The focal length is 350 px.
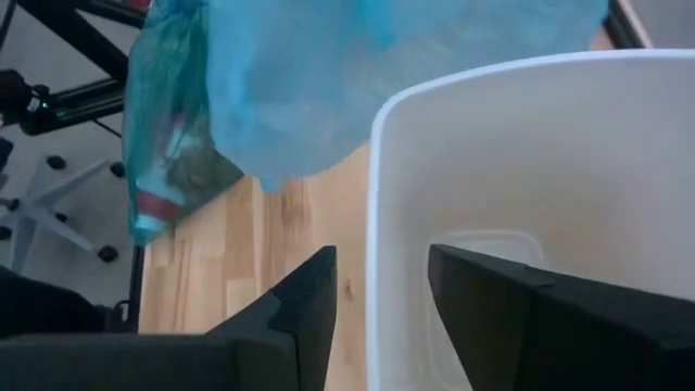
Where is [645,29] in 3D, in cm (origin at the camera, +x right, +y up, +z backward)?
(39.9, 22.5, -46.7)

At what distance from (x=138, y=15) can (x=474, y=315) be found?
586mm

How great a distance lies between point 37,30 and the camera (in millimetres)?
2082

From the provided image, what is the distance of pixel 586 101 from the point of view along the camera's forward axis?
0.677 ft

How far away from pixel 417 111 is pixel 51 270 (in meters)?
1.860

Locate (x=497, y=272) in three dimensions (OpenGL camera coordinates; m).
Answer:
(0.030, -0.015, -0.071)

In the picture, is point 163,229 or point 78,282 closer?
point 163,229

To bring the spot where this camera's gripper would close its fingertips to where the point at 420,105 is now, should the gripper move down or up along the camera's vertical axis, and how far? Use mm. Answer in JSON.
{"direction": "up", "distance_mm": 71}

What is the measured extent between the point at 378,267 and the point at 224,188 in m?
0.421

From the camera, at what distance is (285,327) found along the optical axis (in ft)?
0.205

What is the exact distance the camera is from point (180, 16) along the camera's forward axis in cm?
47.2

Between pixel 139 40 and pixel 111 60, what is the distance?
0.362ft

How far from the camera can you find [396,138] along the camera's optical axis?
20.8 centimetres

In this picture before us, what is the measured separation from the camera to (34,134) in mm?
674

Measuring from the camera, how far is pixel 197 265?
50.9 centimetres

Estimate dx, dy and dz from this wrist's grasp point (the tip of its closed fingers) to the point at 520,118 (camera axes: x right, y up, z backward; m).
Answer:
(0.101, 0.069, -0.117)

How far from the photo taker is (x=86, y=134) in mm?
1717

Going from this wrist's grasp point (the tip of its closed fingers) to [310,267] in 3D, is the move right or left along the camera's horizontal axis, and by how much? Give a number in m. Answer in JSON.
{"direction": "left", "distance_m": 0.020}

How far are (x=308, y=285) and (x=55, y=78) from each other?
250.2 cm

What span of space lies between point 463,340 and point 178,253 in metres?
0.524

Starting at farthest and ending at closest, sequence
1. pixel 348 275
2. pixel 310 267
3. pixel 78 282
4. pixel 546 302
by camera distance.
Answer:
pixel 78 282 > pixel 348 275 > pixel 310 267 > pixel 546 302

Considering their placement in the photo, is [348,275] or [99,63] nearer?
[348,275]

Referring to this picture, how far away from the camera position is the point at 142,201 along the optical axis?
0.487 metres

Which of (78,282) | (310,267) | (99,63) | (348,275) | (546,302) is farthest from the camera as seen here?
(78,282)

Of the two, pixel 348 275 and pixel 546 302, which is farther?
pixel 348 275

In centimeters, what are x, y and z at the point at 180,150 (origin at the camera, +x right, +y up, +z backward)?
(-22.9, 6.4, -47.8)

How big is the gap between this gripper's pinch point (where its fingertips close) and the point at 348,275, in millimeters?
355
